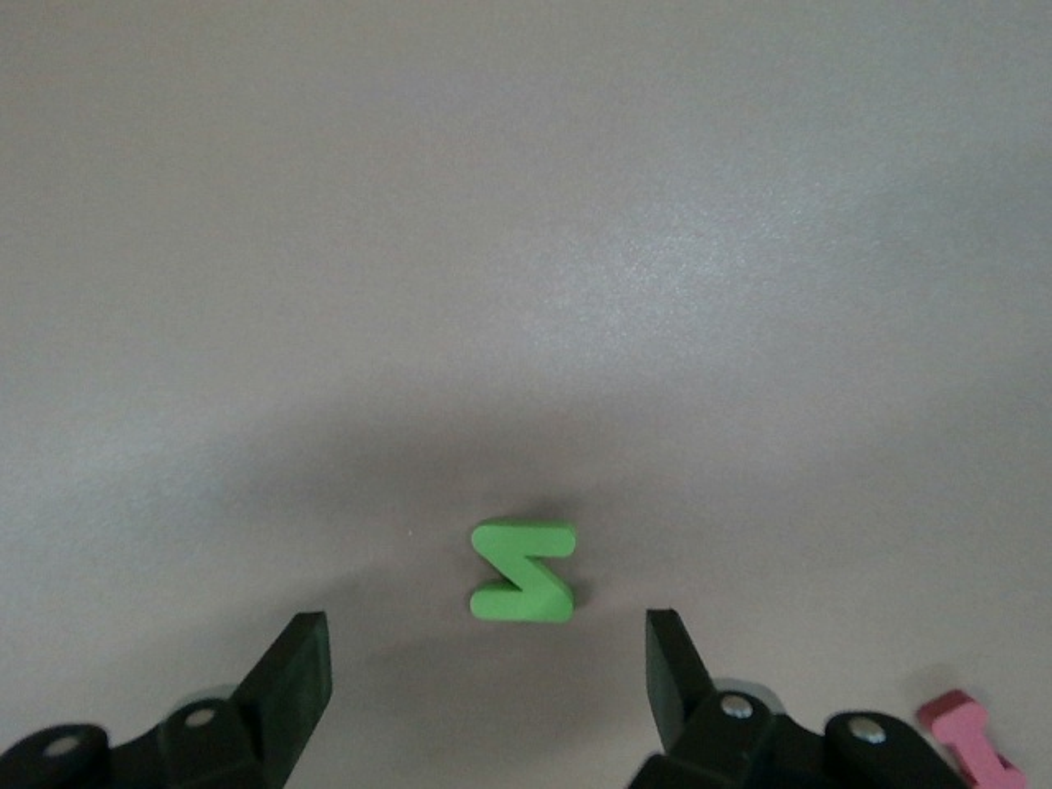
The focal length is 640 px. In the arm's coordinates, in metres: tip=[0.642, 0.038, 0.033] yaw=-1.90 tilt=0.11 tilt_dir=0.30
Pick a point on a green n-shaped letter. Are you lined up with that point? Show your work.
Green n-shaped letter: at (531, 592)
Spot straight below the gripper: (500, 587)
Offset right in the image ≈ 0.010 m
Offset up in the image ≈ -0.001 m
Image right, in the arm's axes = (cos(yaw), sin(yaw)) = (cos(-1.90), sin(-1.90)) = (-0.323, -0.946)
Image up, in the arm's axes = (-sin(yaw), cos(yaw)) = (0.946, -0.323)
Move = offset right · image right + offset up · image up = 0.010 · (-0.323, -0.946) + (-0.001) · (0.946, -0.323) = (-0.004, -0.009) m
Goal = tip + move = (0.642, 0.038) + (-0.004, -0.009) = (0.638, 0.029) m
Length of the move = √((-0.004)² + (-0.009)²) = 0.010 m
Lined up (within 0.02 m)? 0.010 < 0.02, so yes
